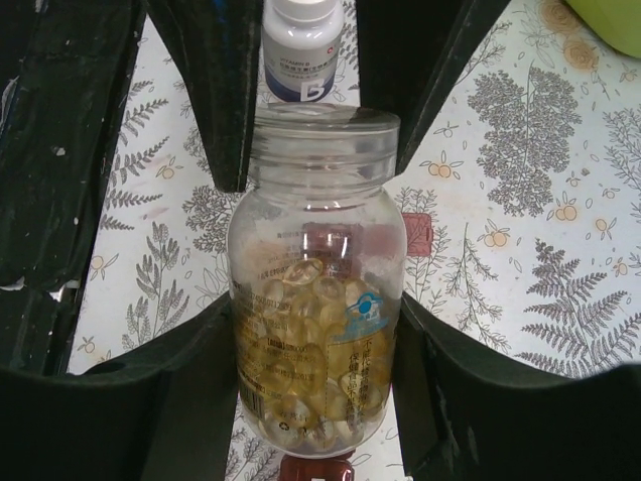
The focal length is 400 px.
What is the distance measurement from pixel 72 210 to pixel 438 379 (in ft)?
0.865

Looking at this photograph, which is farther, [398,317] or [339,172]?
[398,317]

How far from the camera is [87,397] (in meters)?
0.047

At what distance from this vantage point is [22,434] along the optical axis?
4.2cm

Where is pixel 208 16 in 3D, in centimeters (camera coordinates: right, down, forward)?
(-1.8, -3.6, 6.4)

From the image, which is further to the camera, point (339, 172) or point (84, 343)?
point (84, 343)

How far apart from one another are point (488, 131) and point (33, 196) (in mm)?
322

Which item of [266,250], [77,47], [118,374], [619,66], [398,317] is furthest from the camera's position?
[619,66]

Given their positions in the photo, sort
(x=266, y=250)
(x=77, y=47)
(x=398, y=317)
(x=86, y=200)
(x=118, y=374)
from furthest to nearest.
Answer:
(x=77, y=47) → (x=86, y=200) → (x=398, y=317) → (x=266, y=250) → (x=118, y=374)

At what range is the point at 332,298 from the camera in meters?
0.094

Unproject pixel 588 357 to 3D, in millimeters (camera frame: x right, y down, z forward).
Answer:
(176, 77, 257)

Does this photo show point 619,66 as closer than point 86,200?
No

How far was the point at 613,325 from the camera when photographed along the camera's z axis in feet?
0.865

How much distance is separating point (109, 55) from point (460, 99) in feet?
0.867

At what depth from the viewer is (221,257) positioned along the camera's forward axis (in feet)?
0.839

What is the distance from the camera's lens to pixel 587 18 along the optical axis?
0.322 m

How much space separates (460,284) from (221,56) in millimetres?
232

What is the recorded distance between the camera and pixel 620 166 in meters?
0.297

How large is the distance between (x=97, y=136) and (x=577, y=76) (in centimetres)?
37.0

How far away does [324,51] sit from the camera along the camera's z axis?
239 millimetres

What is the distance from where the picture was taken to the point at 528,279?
268 millimetres

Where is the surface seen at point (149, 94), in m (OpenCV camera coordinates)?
(-0.122, -0.104, 0.282)

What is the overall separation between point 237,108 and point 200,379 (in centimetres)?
5.9
